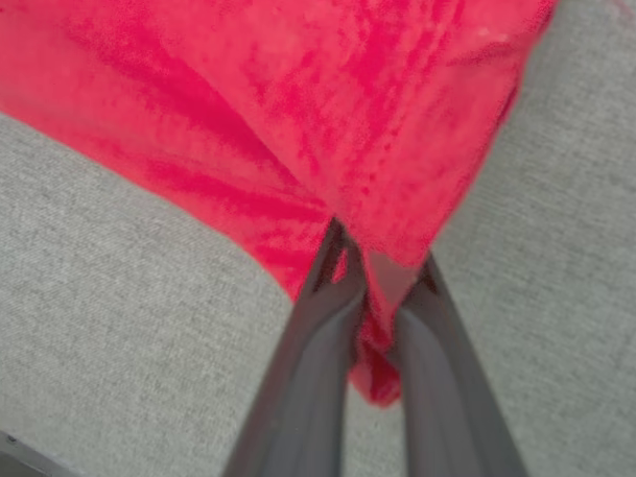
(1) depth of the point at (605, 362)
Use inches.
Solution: 5.5in.
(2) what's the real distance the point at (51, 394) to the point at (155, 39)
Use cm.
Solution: 12.7cm.
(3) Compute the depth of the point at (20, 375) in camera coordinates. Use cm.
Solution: 19.1cm.
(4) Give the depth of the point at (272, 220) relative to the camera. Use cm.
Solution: 15.1cm.
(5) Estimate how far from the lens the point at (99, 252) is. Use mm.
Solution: 169mm.
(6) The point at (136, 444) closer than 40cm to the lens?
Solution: Yep.
